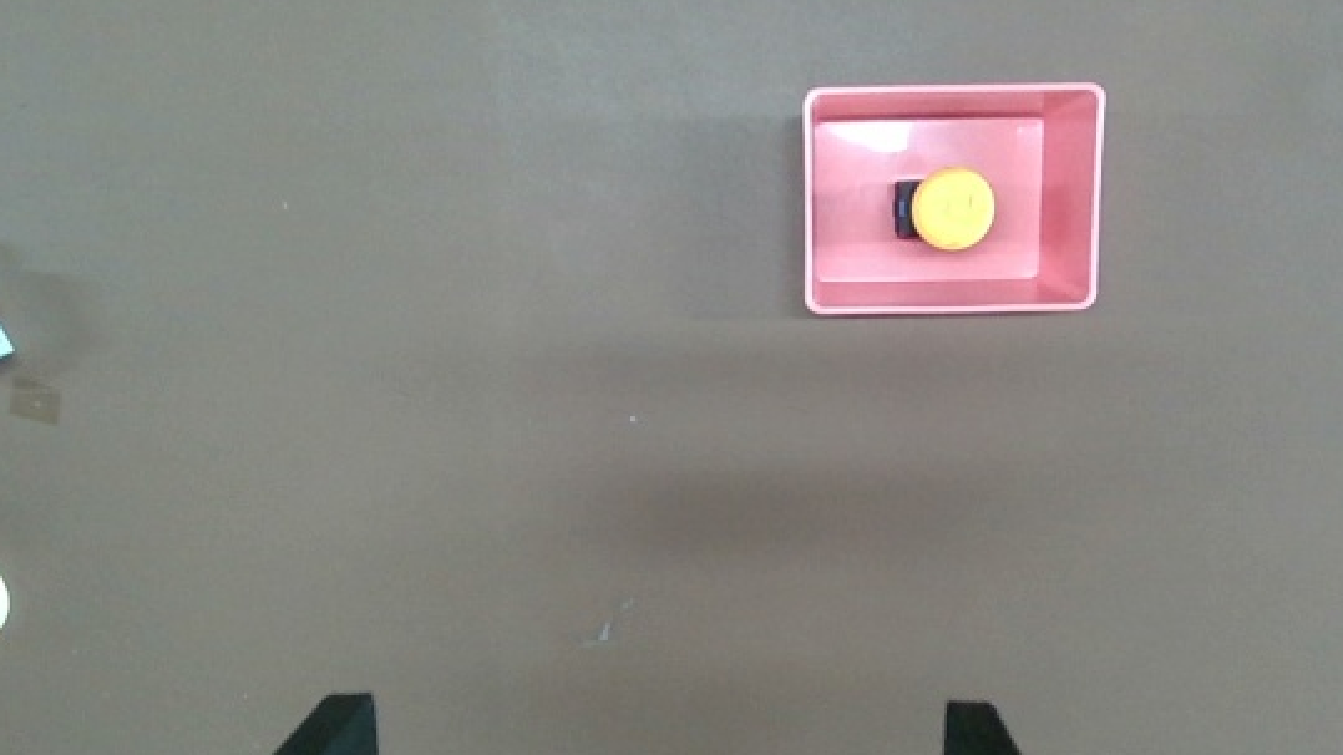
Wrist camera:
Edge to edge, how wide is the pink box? 6.0 inches
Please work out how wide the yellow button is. 1.6 inches
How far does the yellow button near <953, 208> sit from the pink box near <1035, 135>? 4.2 inches
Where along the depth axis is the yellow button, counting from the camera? 18.1 inches
